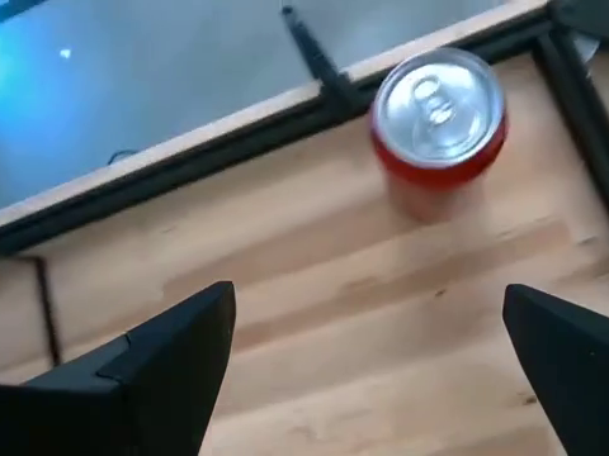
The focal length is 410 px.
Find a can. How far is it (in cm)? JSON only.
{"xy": [439, 124], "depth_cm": 18.2}
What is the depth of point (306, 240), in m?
0.310
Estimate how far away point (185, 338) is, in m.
0.076
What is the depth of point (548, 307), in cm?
8.9
